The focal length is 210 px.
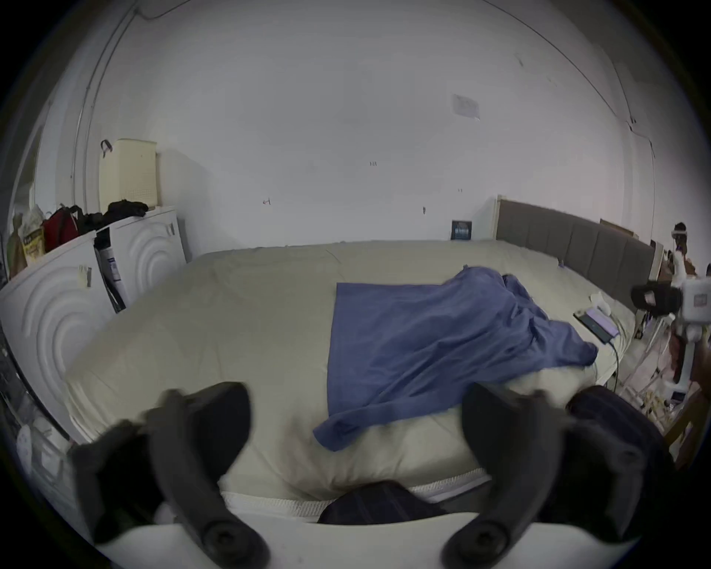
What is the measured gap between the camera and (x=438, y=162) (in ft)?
3.804

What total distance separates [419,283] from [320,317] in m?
0.345

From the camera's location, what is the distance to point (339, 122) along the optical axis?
3.282ft

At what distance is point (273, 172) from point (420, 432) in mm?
1345

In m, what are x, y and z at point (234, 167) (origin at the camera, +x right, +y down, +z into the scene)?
(-0.741, -0.724, 1.020)

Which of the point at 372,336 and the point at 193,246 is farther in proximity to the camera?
the point at 193,246

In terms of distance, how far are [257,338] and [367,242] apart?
0.903m

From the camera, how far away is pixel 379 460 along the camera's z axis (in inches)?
8.03

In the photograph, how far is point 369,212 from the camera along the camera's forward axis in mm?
1251

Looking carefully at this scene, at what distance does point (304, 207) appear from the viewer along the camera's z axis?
1190mm

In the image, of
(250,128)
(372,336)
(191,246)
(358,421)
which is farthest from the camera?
(191,246)

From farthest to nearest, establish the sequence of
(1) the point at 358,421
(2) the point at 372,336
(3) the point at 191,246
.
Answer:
(3) the point at 191,246 → (2) the point at 372,336 → (1) the point at 358,421

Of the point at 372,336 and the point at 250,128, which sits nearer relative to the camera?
the point at 372,336

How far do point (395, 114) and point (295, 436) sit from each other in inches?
59.74

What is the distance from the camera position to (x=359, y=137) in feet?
3.462

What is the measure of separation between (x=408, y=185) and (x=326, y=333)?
3.716ft

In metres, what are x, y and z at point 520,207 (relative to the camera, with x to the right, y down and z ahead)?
(1.051, -0.496, 1.013)

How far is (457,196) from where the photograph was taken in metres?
1.262

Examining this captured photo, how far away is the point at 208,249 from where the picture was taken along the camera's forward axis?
1199 mm

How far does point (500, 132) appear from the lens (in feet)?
3.464

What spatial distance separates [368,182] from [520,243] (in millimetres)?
1036

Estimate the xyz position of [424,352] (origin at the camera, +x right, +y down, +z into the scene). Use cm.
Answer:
(13.0, 12.6, 37.1)

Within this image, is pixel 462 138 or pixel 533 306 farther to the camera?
pixel 462 138
